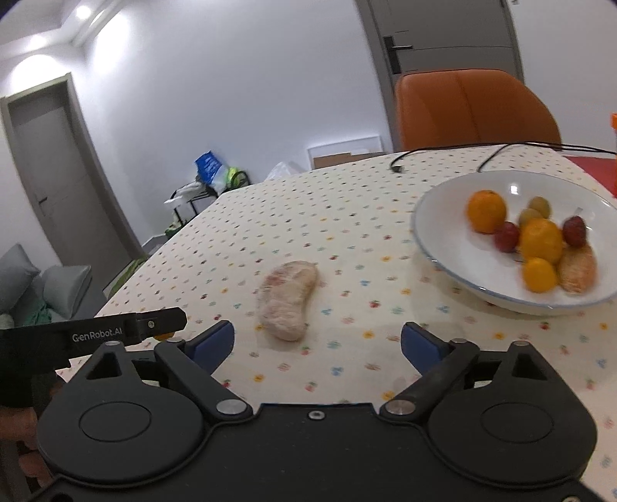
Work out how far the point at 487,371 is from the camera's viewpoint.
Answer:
7.5 centimetres
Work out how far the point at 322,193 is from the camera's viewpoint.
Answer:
42.9 centimetres
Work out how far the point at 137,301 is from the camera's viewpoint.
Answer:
31.3 centimetres
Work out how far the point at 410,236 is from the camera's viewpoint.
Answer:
26.6 centimetres
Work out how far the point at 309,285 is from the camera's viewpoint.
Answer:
24.2 centimetres
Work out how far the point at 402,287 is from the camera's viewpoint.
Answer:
21.5 centimetres
